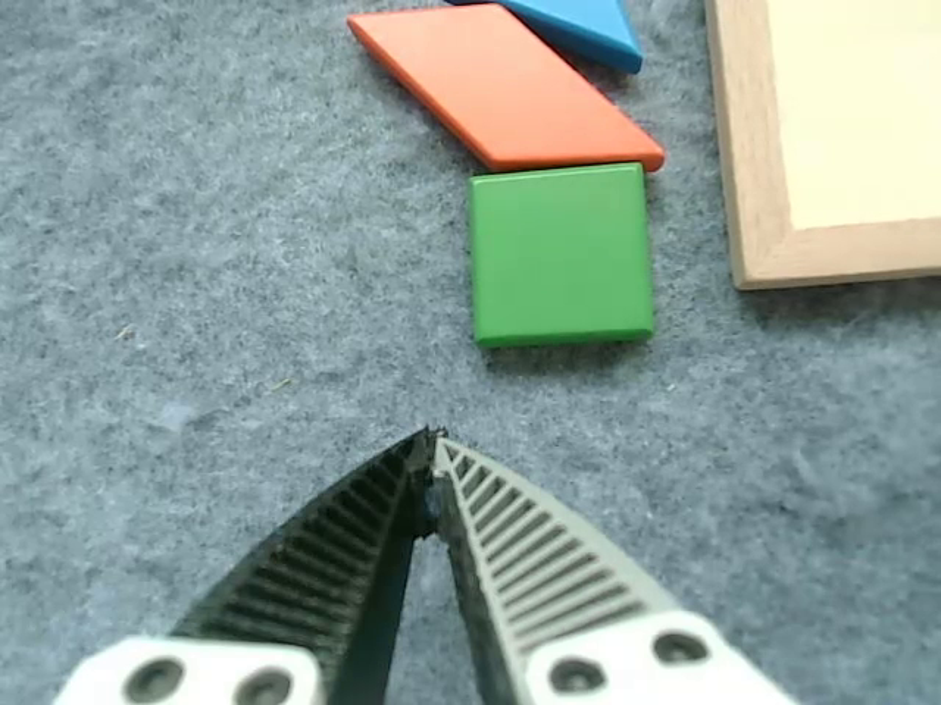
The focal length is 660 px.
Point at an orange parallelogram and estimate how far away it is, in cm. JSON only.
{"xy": [503, 85], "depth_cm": 13.7}
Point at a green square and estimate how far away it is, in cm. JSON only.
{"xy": [562, 253], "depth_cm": 13.0}
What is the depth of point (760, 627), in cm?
12.5
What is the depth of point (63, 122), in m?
0.163
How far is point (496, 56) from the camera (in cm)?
13.8
